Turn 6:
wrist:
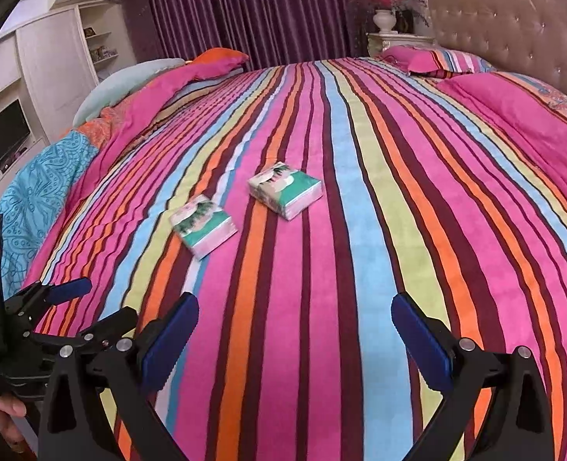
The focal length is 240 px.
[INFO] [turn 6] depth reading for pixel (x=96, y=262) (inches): 10.6
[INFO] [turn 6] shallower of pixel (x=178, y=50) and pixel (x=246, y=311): pixel (x=246, y=311)
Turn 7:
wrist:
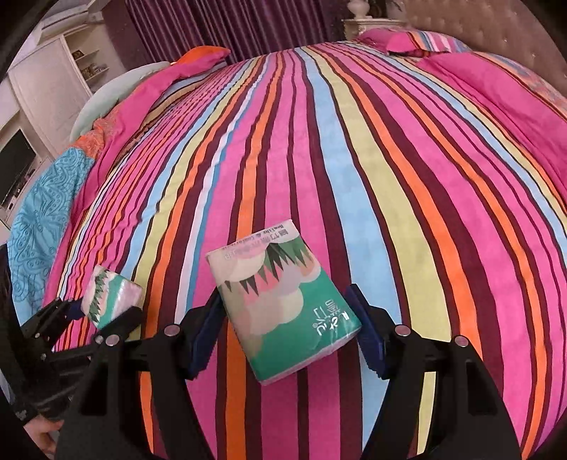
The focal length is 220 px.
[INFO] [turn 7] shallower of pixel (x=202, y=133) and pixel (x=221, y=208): pixel (x=221, y=208)
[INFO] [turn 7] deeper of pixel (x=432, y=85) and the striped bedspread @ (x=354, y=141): pixel (x=432, y=85)
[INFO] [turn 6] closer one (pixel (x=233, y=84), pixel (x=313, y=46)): pixel (x=233, y=84)
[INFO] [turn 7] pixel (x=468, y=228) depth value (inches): 5.6
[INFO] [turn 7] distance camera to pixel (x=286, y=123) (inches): 12.1
